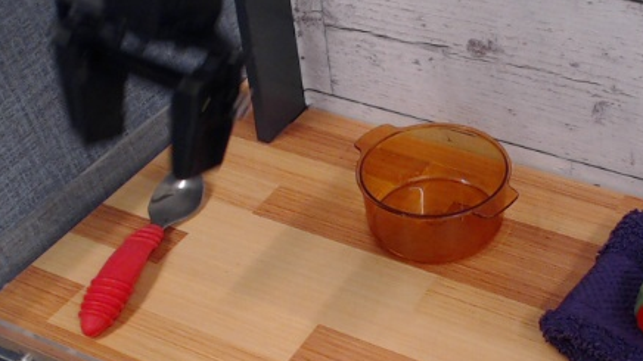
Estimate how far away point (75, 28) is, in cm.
39.3
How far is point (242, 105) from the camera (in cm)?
38.1
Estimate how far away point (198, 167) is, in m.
0.40
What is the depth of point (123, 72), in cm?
39.3
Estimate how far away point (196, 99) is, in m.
0.37
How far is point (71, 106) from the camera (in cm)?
40.3
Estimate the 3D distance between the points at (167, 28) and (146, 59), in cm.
2.3
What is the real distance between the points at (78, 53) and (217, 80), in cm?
6.7
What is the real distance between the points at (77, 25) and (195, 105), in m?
0.07
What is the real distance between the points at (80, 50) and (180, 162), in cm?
6.5
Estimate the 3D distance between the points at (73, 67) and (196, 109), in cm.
6.6
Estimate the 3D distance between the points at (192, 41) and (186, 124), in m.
0.03
